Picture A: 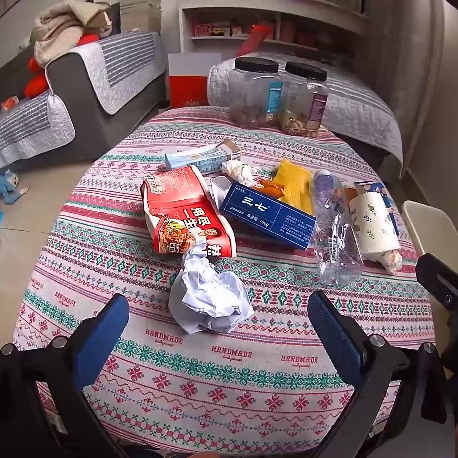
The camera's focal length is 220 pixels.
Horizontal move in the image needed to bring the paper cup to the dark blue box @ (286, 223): left.
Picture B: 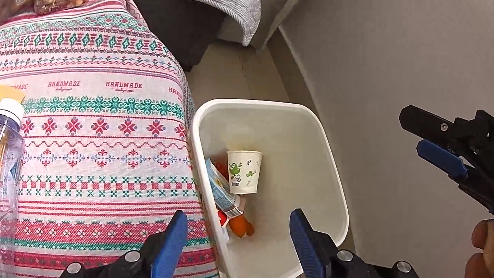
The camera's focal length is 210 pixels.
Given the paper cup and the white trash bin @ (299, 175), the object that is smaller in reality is the paper cup.
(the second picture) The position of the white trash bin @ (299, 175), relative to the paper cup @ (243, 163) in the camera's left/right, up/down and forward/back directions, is 10.2 cm right, 2.3 cm down and 1.7 cm back.
